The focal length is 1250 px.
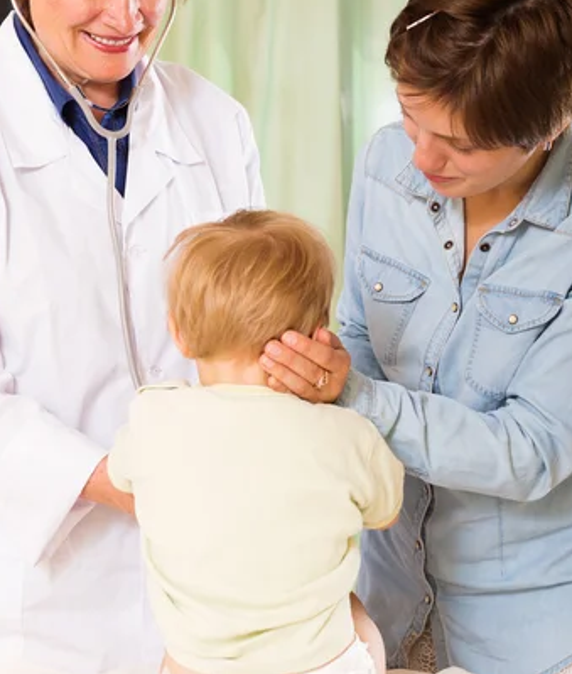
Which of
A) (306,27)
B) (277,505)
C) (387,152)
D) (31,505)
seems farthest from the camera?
(306,27)

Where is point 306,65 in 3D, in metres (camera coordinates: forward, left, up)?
(3.21, -0.05, 0.70)

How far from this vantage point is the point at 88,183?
156cm

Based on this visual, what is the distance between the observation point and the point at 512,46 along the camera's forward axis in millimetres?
1323

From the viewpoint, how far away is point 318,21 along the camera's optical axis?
3189 millimetres

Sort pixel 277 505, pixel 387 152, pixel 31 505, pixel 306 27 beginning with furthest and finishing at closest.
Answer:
pixel 306 27 → pixel 387 152 → pixel 31 505 → pixel 277 505

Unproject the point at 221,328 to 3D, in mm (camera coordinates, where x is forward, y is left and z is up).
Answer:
(1254, 64, 9)

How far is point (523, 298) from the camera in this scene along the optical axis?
1499 mm

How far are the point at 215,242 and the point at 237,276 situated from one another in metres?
0.04

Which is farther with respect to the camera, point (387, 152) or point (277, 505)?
point (387, 152)

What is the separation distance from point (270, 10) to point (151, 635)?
6.74 ft

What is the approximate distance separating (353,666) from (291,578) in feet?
0.37

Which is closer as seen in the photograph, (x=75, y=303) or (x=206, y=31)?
(x=75, y=303)

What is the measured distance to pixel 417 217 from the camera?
1601 millimetres

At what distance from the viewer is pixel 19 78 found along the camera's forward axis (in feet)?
5.09

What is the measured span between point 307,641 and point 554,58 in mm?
661

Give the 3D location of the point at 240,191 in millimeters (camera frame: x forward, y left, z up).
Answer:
(1718, 63, 200)

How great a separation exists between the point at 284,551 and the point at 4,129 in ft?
2.19

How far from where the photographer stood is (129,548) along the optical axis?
1546mm

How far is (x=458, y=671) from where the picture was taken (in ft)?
4.75

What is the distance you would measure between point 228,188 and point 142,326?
10.6 inches

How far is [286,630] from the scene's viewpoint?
3.89 ft

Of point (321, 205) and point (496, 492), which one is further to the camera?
point (321, 205)
